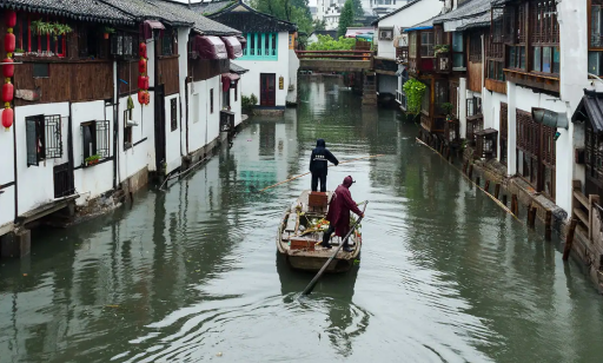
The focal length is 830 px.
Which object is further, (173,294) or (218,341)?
(173,294)

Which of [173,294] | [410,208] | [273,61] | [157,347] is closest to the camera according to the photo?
[157,347]

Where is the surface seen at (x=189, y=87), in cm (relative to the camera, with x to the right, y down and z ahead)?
(-457, -381, 3343)

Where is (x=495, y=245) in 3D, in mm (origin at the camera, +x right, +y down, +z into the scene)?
(4951, 1640, 21361)

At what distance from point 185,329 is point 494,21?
693 inches

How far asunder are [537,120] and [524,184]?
178 inches

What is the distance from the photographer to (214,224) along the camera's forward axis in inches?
911

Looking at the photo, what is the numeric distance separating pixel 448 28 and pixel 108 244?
22.0 meters

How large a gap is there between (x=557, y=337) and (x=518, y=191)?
10.6m

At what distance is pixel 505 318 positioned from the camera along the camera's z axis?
620 inches

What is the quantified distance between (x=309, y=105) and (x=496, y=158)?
34371mm

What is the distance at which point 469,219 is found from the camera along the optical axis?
80.3 ft

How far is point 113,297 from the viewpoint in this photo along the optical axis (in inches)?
645

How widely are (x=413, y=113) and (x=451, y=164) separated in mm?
13730

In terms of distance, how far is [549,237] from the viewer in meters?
21.2

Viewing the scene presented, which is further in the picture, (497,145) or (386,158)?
(386,158)

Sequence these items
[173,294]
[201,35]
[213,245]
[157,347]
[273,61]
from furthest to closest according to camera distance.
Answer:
[273,61] → [201,35] → [213,245] → [173,294] → [157,347]

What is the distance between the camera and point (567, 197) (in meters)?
20.0

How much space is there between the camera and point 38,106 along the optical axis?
19711 mm

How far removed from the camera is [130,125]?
1005 inches

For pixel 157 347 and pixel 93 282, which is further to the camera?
pixel 93 282

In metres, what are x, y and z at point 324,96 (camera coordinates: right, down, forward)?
(2.04, -7.60, 73.52)

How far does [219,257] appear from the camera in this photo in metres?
19.6
